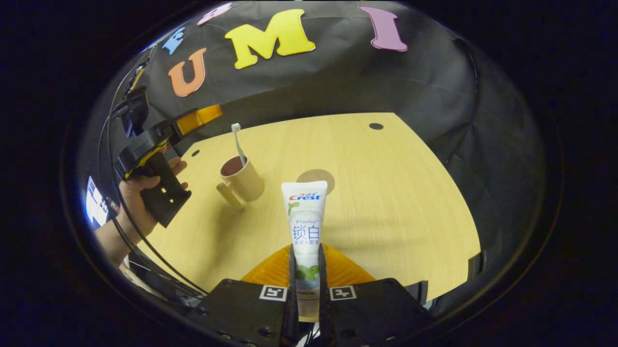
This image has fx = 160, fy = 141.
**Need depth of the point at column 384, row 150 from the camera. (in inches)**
16.1 in.

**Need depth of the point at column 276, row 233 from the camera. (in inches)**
11.0 in.

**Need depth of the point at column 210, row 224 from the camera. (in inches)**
12.3 in.

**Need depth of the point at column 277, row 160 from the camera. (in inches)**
17.6 in.

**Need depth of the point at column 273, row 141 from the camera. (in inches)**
21.0 in.

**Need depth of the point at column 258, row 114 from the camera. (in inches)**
25.2 in.

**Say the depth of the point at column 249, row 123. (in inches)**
26.5 in.

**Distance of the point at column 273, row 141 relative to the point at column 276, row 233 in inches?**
14.8 in.

